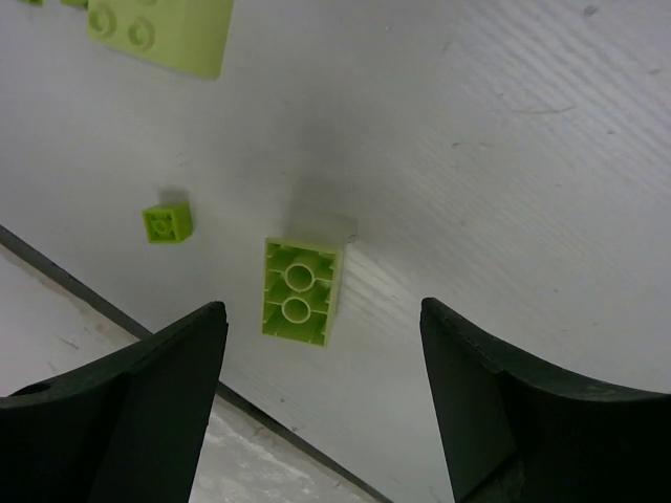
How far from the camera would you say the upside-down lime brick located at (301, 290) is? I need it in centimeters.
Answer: 18 cm
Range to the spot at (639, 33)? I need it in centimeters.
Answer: 15 cm
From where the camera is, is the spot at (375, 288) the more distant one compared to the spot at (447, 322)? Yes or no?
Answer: Yes
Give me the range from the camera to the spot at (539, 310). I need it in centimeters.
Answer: 19 cm
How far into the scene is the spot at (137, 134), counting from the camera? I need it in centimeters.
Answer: 19 cm
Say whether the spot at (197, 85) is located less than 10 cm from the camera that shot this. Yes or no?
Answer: No
